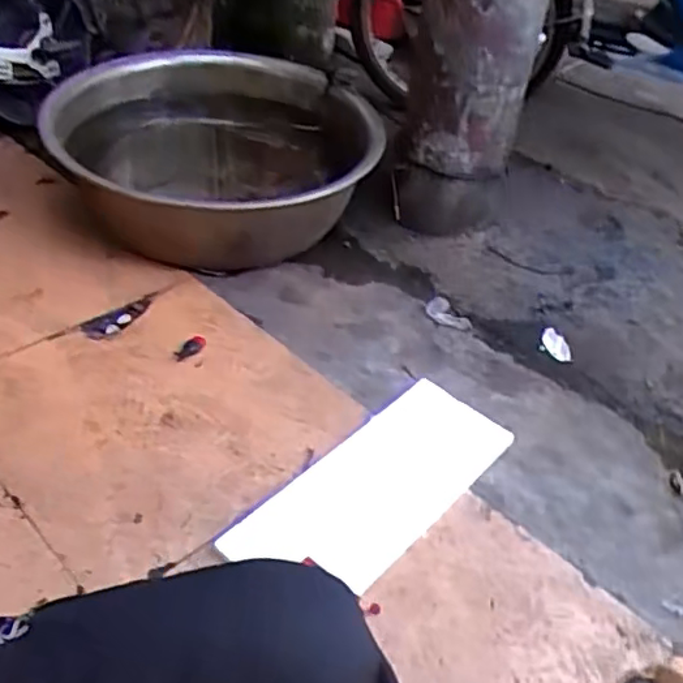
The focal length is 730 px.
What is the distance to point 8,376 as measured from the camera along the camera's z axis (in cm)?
114.2

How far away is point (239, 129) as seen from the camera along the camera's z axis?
175.6 centimetres

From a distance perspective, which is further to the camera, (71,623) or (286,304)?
(286,304)

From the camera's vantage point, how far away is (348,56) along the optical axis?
2.025m

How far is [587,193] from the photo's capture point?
1.824 meters

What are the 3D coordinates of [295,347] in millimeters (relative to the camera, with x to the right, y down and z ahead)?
(-81, 10, 1279)

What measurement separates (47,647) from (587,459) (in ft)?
3.025

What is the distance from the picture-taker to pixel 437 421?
114.2 centimetres

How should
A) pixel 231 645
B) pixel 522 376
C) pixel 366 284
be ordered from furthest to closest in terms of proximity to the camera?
pixel 366 284
pixel 522 376
pixel 231 645

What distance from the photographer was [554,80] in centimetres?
243.9

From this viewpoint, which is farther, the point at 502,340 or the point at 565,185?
the point at 565,185

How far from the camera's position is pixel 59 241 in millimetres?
1453

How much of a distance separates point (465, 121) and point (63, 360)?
2.921 feet

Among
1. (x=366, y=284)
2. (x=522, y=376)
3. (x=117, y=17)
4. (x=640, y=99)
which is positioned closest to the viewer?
(x=522, y=376)

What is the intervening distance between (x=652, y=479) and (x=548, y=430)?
172 mm

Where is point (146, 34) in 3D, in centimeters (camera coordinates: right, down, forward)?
(-56.3, -88.6, 210.0)

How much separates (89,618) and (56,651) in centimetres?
2.4

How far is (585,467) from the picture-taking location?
1.136m

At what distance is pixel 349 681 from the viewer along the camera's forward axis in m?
0.403

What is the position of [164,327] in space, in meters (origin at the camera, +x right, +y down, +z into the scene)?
(-0.310, -0.024, 1.275)

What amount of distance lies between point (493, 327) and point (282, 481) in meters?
0.581

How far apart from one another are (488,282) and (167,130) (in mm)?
864
